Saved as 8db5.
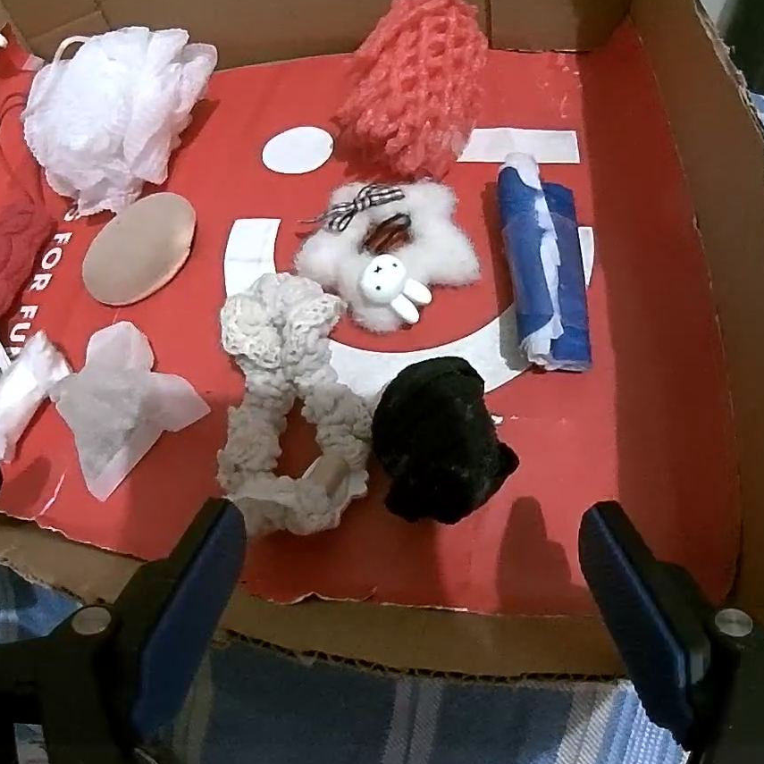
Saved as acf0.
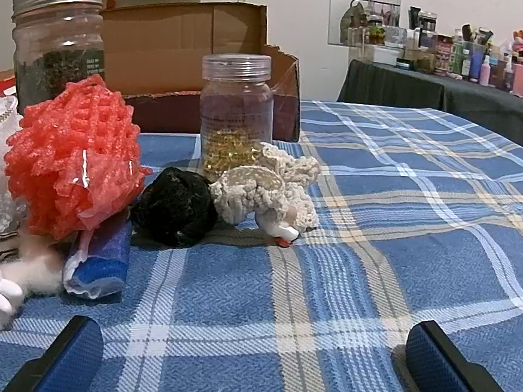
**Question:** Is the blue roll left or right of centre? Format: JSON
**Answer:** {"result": "left"}

